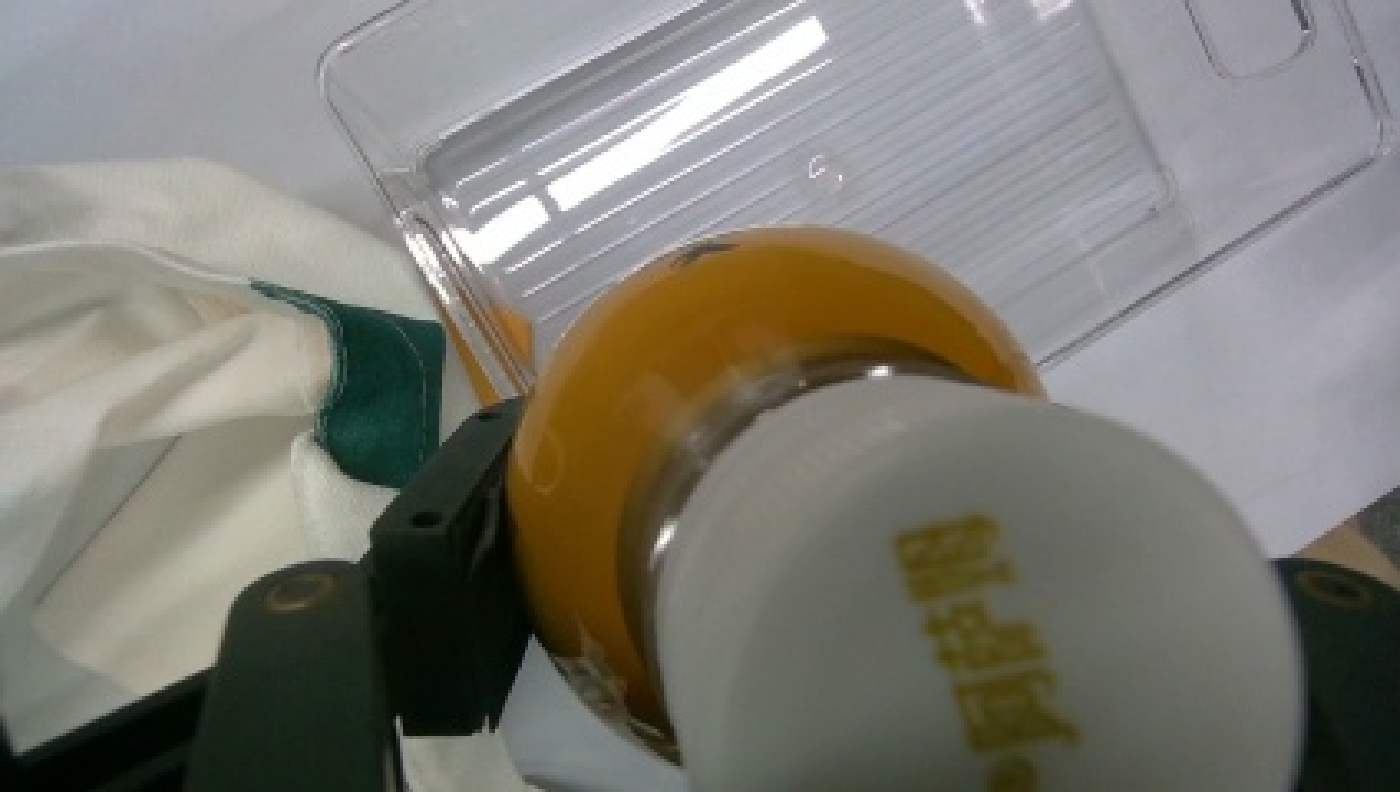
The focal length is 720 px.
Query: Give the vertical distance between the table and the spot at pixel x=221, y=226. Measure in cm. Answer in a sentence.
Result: Relative to the table, the height of the spot at pixel x=221, y=226 is 7.1 cm.
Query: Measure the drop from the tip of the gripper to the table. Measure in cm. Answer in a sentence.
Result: To bring its tips level with the table, the hand must descend 14.7 cm.
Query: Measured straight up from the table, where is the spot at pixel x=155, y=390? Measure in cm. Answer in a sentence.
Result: The spot at pixel x=155, y=390 is 6.9 cm above the table.
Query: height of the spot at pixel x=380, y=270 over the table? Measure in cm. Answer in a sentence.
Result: The spot at pixel x=380, y=270 is 6.7 cm above the table.
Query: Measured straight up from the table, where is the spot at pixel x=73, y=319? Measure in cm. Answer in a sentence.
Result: Relative to the table, the height of the spot at pixel x=73, y=319 is 4.9 cm.
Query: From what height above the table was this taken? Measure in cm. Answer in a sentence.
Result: The camera is 25.7 cm above the table.
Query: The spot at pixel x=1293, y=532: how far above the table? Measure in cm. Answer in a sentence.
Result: Measured up from the table, the spot at pixel x=1293, y=532 is at 0.0 cm.
